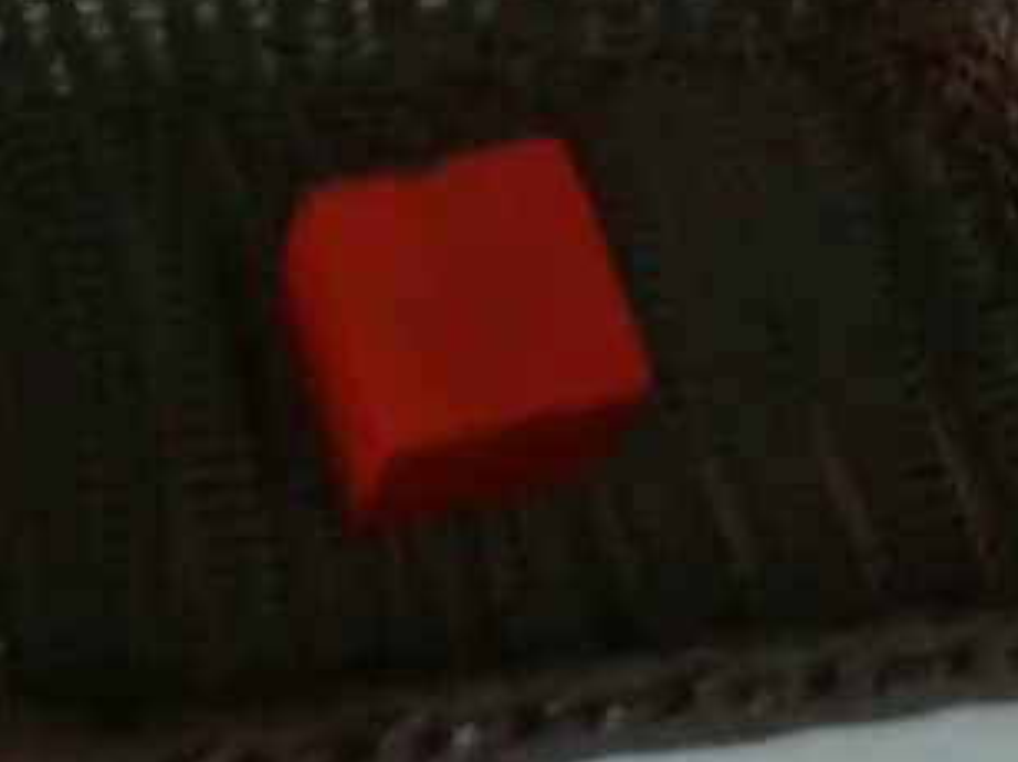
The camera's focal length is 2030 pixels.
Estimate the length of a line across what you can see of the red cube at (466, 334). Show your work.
Actual span ≈ 6.2 cm
Edge pixels: (419, 171), (513, 492)
Span in the image = √((513 - 419)² + (492 - 171)²) = 334 px
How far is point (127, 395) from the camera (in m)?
0.38
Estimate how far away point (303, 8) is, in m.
0.41
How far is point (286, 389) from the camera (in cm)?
38.7
